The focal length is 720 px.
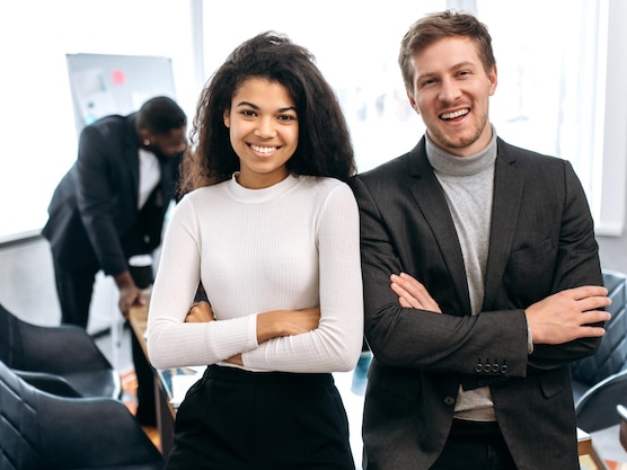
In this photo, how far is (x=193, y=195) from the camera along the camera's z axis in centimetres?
168

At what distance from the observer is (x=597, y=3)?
12.8 ft

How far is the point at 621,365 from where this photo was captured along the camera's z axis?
107 inches

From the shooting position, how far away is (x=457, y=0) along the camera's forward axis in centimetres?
425

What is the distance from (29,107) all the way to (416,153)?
3.35 m

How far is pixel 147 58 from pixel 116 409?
10.3 feet

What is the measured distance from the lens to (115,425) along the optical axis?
2305 millimetres

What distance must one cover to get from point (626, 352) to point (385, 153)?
2.40m

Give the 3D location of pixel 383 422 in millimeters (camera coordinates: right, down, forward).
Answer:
(161, 428, 1647)

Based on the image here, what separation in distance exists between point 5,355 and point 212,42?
10.7 feet

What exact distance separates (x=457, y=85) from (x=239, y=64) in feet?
1.62

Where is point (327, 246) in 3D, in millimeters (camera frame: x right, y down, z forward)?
(30, 24, 1536)

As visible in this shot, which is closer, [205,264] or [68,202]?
[205,264]

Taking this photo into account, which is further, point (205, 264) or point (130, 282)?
point (130, 282)

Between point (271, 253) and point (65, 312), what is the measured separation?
107 inches

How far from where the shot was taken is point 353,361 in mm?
1531

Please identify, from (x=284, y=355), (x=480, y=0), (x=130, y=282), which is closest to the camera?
(x=284, y=355)

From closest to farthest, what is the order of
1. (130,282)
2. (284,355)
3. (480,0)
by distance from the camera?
(284,355) → (130,282) → (480,0)

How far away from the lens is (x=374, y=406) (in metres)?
1.67

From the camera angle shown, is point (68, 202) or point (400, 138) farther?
point (400, 138)

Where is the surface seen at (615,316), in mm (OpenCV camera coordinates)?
(1172, 316, 2818)

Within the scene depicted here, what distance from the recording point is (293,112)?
1594mm

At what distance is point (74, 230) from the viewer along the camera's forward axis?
12.3 feet
